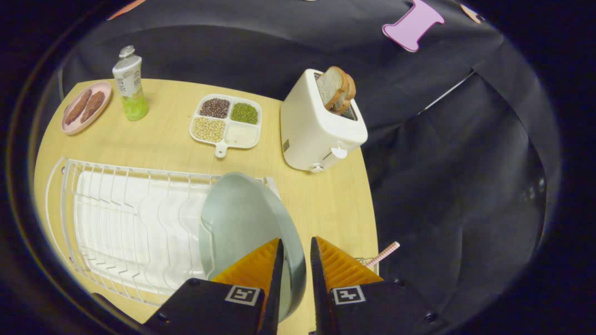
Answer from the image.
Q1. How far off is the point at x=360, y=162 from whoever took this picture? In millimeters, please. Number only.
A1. 581

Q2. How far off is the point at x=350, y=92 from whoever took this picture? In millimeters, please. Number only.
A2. 323

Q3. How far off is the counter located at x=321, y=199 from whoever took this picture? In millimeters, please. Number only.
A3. 450

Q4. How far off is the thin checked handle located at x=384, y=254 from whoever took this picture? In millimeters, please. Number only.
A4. 246

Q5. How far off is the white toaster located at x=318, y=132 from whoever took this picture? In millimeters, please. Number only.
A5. 334

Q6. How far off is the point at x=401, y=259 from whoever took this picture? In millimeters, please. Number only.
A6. 601

